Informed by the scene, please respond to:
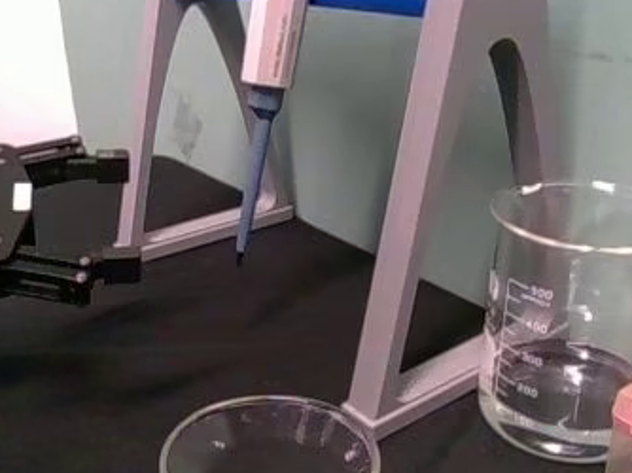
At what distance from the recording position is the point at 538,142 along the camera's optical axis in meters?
0.396

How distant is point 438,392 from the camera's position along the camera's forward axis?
405mm

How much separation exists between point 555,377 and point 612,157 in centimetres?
13.4

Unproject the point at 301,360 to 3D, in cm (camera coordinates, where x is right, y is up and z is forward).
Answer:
(-0.9, -7.6, 45.2)

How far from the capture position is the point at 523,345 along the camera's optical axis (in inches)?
14.05

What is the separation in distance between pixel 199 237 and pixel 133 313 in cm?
12.4

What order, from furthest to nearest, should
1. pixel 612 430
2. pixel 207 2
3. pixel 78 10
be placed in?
pixel 78 10 > pixel 207 2 > pixel 612 430

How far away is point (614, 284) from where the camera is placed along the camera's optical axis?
12.98 inches

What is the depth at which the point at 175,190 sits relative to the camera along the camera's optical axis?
0.750 metres

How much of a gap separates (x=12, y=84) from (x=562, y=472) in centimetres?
89.9

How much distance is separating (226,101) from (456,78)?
0.424m

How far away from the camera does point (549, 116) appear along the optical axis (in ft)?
1.298

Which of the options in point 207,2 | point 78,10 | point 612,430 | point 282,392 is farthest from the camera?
point 78,10

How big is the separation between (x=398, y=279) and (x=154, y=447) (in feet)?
0.498

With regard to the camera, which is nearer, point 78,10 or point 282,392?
point 282,392

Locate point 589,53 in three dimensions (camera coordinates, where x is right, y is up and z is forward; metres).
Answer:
(0.146, 0.097, 0.414)

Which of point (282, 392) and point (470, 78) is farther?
point (282, 392)

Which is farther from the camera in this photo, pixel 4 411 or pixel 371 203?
pixel 371 203

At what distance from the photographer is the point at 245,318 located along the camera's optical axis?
0.501 m

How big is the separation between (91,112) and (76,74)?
2.36 inches

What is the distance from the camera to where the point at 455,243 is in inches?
20.84

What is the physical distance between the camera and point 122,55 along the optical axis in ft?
2.930

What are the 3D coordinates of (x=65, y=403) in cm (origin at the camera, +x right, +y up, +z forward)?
(-14.2, -9.5, 40.9)
